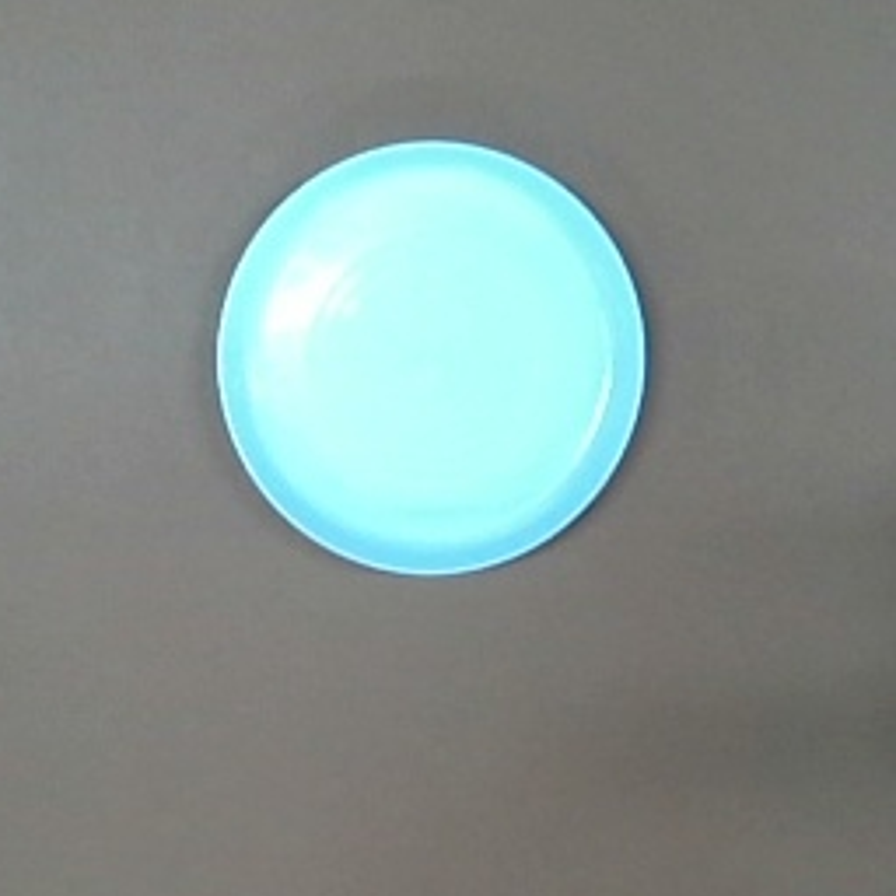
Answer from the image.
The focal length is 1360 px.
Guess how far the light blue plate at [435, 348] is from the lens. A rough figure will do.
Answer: ~60cm
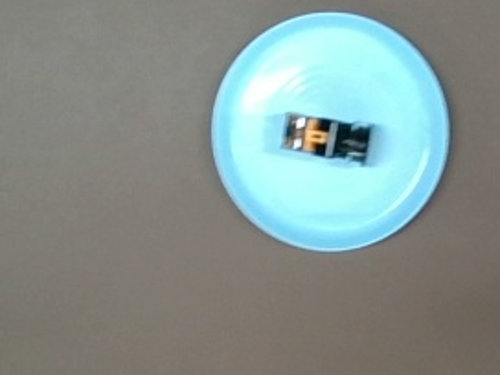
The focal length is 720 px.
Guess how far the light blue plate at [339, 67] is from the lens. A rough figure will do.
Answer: ~56cm
